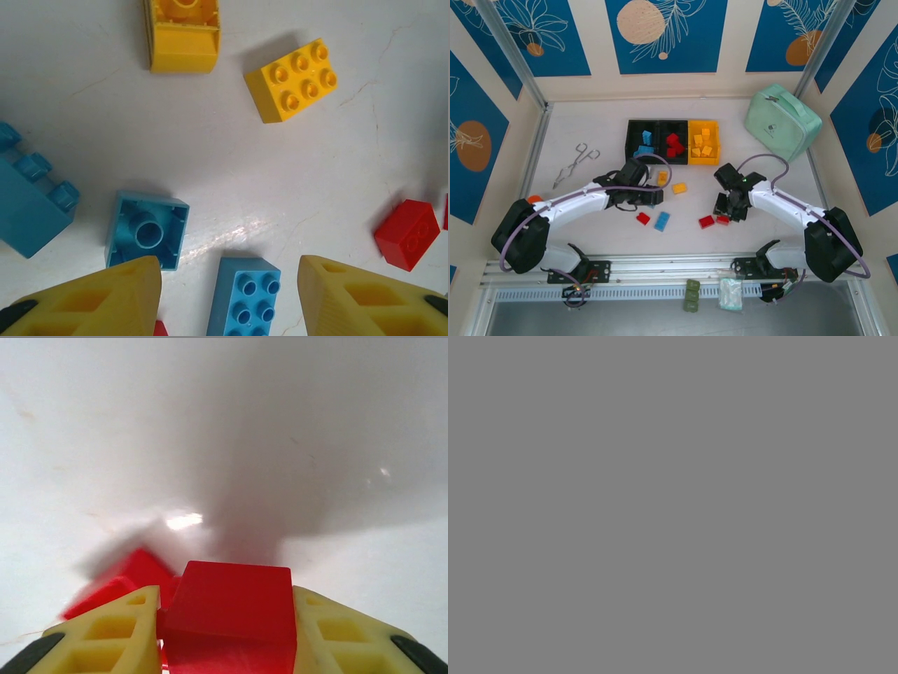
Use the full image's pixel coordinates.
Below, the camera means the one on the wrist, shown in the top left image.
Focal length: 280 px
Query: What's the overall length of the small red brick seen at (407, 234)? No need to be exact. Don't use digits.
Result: Six centimetres.
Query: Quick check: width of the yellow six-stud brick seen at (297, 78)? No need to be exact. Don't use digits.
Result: Three centimetres.
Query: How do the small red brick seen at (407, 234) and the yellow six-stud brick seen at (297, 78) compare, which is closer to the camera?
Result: The yellow six-stud brick.
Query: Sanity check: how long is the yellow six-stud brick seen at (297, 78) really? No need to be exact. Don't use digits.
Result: Five centimetres.
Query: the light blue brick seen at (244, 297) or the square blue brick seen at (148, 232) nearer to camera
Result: The square blue brick.
